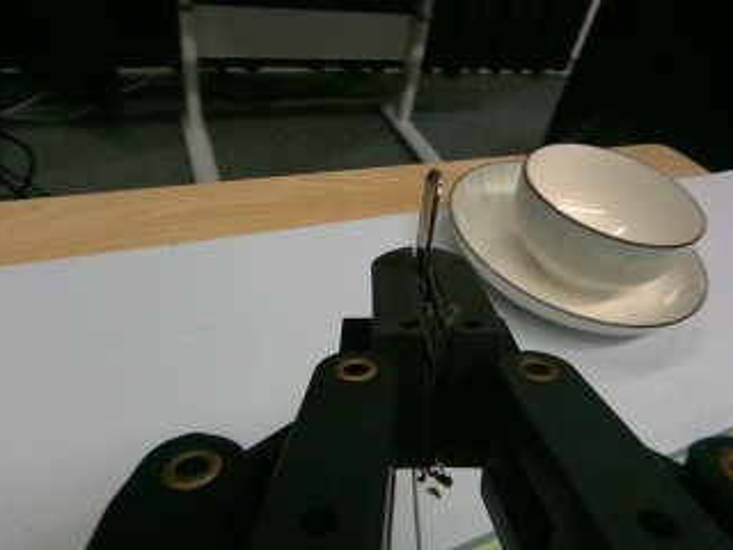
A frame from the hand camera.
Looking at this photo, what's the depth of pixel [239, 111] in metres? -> 1.83
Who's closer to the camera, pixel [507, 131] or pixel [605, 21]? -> pixel [605, 21]
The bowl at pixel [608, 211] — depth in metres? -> 0.36
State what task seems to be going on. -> Handling tableware with a gripper
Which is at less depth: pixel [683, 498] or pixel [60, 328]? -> pixel [683, 498]
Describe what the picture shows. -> A black robotic gripper holds a shiny metal object over a white-covered table, with a pale, dark-rimmed bowl resting on a matching dish to the right.
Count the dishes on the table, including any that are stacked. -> There are two dishes.
